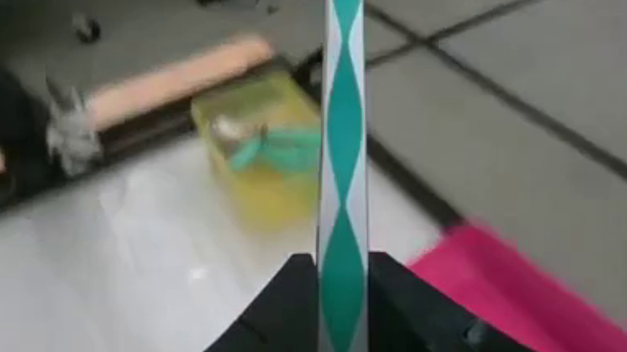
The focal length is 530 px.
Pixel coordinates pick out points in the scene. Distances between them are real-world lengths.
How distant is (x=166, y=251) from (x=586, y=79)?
6.807 ft

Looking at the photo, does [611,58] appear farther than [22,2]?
No

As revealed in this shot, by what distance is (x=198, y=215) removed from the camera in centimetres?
60.4

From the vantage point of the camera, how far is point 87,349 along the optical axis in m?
0.488

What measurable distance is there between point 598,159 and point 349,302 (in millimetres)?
1987

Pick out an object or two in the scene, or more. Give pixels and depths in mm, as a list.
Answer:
- teal handle (334, 297): 92 mm
- teal-green handle (339, 131): 98 mm

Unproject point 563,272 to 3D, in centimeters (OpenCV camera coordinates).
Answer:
(70.3, 27.3, 152.3)

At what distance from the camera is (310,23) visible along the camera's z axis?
8.710ft

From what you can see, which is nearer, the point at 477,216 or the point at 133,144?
the point at 133,144

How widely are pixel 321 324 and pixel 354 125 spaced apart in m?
0.036

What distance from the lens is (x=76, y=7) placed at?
118.75 inches

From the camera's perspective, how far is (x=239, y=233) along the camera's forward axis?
0.580 meters

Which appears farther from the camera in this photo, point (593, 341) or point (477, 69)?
point (477, 69)

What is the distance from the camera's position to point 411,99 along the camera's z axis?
7.066 ft

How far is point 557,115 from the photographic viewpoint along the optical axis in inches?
79.47

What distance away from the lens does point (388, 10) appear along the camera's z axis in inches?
106.01

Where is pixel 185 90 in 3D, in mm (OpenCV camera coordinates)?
(-187, -124, 766)

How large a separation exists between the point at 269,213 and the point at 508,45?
6.946 ft
